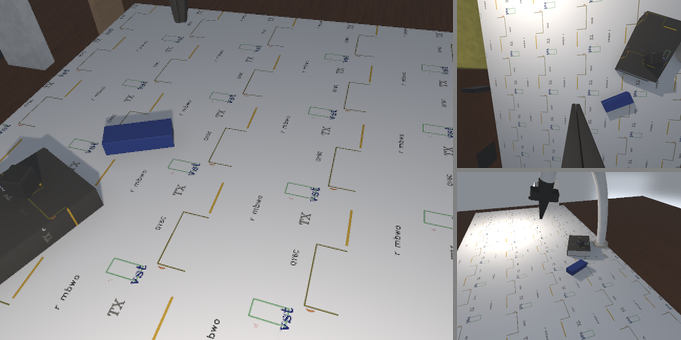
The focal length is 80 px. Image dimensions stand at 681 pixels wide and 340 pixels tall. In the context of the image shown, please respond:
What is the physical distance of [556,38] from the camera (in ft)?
1.127

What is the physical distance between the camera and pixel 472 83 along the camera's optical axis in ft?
5.271

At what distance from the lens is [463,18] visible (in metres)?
0.852

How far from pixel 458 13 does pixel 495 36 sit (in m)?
0.979

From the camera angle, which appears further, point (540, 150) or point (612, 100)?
point (540, 150)

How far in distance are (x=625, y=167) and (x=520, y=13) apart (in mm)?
815

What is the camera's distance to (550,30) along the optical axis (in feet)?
1.125

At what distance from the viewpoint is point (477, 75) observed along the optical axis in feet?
5.118

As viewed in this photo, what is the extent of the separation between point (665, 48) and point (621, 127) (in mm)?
318

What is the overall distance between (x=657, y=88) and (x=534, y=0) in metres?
0.589

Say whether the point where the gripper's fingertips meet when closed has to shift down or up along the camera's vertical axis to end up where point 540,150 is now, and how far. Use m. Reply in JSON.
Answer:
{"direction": "down", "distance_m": 0.323}

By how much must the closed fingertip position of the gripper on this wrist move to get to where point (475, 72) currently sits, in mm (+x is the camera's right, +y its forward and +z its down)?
(-1760, 1449, -247)

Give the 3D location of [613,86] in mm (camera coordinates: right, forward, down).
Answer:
(178, 335, 9)

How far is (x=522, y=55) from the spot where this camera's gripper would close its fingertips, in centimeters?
37.8

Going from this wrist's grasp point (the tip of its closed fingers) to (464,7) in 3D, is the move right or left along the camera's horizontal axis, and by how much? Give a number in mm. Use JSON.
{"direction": "left", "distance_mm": 1085}

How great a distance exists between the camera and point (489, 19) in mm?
378

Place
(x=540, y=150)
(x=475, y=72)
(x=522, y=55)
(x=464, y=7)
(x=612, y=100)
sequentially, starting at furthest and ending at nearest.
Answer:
(x=475, y=72)
(x=464, y=7)
(x=540, y=150)
(x=522, y=55)
(x=612, y=100)

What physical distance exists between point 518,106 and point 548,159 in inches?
12.45

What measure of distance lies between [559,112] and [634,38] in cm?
39.8

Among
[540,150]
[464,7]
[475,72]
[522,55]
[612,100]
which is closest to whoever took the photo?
[612,100]

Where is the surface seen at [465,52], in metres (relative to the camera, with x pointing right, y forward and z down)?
(-1.077, 0.869, -0.330)

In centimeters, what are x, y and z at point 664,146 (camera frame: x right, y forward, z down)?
(38.6, 33.7, 25.1)

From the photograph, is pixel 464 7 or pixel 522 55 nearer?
pixel 522 55

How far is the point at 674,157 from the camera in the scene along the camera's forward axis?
337 millimetres

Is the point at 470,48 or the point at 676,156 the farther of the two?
the point at 470,48

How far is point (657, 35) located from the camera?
10.25 inches

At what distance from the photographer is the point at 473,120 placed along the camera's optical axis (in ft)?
5.700
